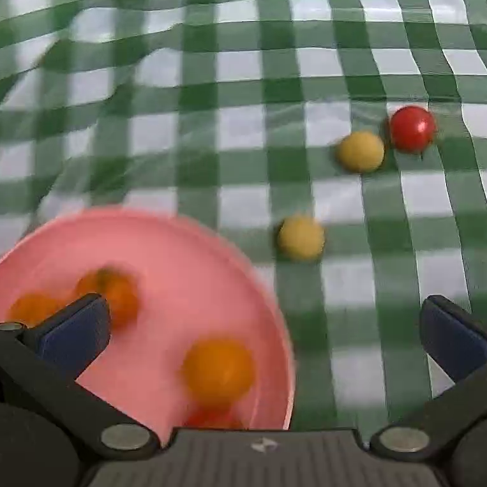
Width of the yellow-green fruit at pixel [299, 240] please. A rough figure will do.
approx. 28 mm
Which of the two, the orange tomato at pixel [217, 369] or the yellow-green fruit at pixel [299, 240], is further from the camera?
the yellow-green fruit
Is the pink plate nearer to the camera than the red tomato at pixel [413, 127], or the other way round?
the pink plate
